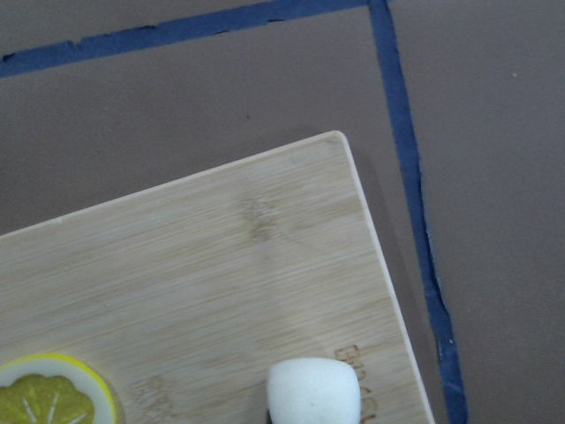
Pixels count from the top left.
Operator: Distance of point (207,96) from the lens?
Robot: About 18.0 cm
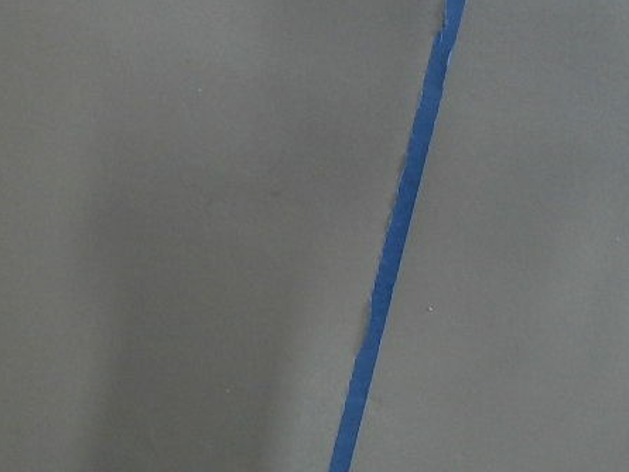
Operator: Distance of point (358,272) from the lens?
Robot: About 32.0 cm
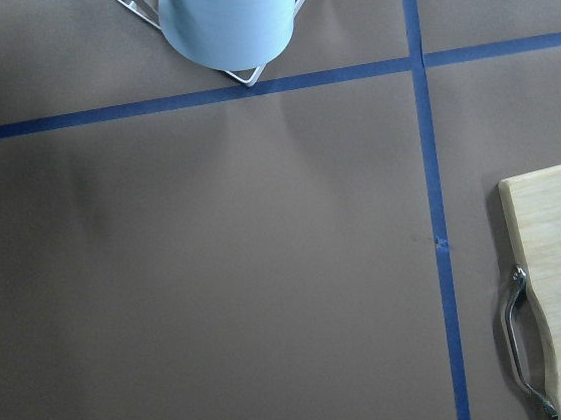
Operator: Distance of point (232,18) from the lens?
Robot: About 21.8 cm
